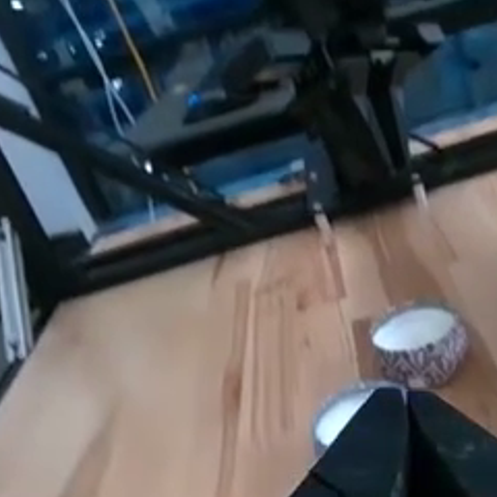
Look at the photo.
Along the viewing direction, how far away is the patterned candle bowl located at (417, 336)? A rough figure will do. The patterned candle bowl located at (417, 336) has a depth from the camera of 43 centimetres.
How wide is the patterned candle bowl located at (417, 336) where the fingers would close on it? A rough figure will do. From the image, the width of the patterned candle bowl located at (417, 336) is estimated at 6 centimetres.
